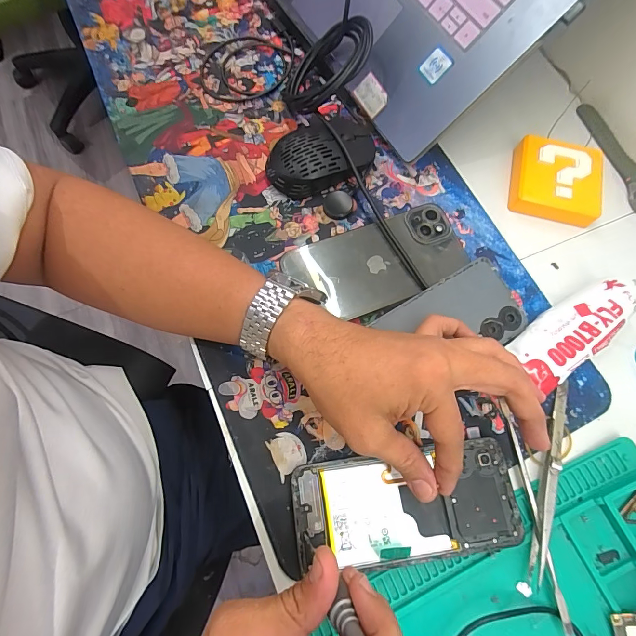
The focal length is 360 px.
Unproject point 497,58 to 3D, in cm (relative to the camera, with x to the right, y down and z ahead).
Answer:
(15.1, -21.9, 30.3)

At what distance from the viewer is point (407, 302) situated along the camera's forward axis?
1.000 ft

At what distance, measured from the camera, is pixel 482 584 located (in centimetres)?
25.7

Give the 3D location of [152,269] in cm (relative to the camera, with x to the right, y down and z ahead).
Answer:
(-11.7, -3.4, 25.4)

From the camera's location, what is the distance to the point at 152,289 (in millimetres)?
255

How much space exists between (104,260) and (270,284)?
0.395ft

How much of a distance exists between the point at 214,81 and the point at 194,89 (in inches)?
0.93

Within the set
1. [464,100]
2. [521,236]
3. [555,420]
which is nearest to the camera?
[555,420]

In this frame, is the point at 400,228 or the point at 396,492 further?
the point at 400,228

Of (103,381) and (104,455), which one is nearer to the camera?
(104,455)

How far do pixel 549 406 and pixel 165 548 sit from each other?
0.407m

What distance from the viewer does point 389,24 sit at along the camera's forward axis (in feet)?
1.154

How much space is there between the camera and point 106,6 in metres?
0.419

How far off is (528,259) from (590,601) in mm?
272

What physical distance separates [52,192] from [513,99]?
485mm

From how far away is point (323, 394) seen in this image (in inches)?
8.96

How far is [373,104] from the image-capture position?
0.363 m

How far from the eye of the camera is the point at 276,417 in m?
0.287

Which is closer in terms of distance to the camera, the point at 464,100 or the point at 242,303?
the point at 242,303

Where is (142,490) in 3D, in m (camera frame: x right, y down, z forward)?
(-0.159, 0.156, 0.326)

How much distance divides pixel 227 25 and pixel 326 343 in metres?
0.414

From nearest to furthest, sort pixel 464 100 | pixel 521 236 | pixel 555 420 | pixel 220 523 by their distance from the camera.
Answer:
pixel 555 420
pixel 464 100
pixel 521 236
pixel 220 523

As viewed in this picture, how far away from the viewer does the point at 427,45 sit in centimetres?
33.4
